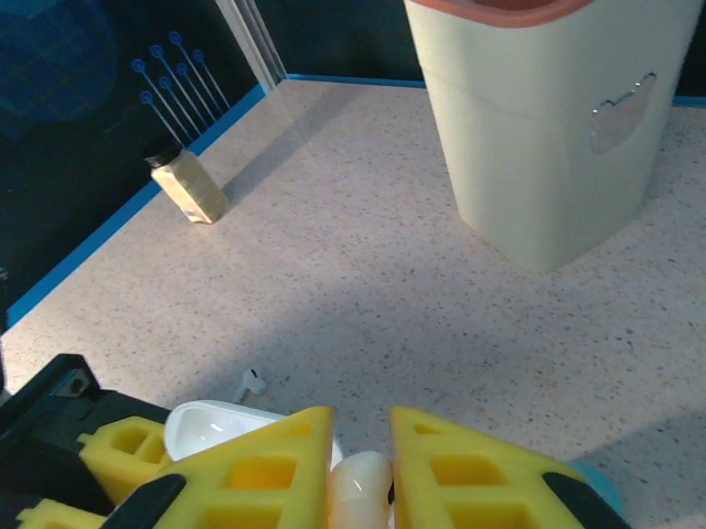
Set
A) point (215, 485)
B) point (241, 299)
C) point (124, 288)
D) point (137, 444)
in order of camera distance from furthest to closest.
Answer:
point (124, 288) → point (241, 299) → point (137, 444) → point (215, 485)

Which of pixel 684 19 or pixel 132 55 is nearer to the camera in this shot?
pixel 684 19

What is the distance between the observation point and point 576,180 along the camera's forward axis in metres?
0.273

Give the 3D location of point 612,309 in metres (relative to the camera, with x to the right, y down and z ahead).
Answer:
(0.184, 0.029, 0.306)

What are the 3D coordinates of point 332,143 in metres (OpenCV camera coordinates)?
(-0.028, -0.162, 0.558)

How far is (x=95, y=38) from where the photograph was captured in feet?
1.876

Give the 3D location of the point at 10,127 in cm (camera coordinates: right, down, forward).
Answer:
(-42.8, -17.6, 53.2)

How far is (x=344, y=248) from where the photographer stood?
0.431 metres

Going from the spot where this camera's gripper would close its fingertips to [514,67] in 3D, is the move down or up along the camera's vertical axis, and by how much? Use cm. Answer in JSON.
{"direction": "up", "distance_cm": 13.5}

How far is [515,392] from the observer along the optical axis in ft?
0.957

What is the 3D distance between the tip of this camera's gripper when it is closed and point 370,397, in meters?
0.240

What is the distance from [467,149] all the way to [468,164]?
0.018m

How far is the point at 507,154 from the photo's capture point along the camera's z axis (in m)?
0.269

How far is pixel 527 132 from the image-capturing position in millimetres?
241

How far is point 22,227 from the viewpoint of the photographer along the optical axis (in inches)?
22.56

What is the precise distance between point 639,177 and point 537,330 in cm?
13.0

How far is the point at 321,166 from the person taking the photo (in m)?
0.533

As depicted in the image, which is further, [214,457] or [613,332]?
[613,332]

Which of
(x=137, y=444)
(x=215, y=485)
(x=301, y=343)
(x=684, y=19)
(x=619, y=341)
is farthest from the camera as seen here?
(x=301, y=343)

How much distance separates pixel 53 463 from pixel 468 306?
0.280 m

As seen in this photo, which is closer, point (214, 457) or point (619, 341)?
point (214, 457)

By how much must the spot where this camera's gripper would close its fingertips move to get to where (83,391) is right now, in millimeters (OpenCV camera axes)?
(-115, 17, 86)

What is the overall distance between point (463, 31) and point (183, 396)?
354 mm

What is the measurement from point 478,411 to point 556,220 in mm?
141

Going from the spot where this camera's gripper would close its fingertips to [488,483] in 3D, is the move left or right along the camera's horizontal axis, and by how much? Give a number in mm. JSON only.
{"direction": "right", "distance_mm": 21}

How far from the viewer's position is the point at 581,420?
0.880 ft

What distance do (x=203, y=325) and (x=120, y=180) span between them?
1.170ft
